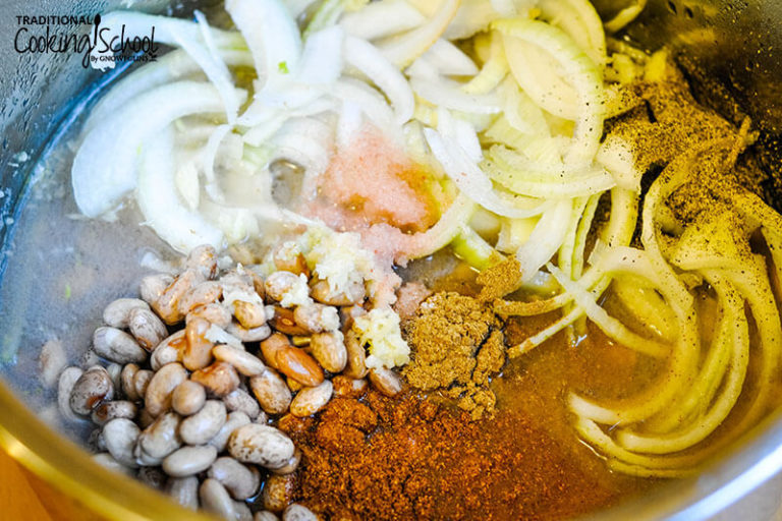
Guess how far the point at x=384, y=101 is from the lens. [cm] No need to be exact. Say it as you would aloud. Thirty-one centimetres
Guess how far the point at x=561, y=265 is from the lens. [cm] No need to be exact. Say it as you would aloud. Twenty-nine centimetres
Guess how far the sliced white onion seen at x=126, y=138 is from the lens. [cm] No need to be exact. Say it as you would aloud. Twenty-nine centimetres
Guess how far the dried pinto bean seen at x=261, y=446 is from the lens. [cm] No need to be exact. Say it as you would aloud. Twenty-five centimetres
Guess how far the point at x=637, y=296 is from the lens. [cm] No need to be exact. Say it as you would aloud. Twenty-nine centimetres
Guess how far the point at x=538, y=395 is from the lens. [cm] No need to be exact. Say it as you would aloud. Twenty-eight centimetres
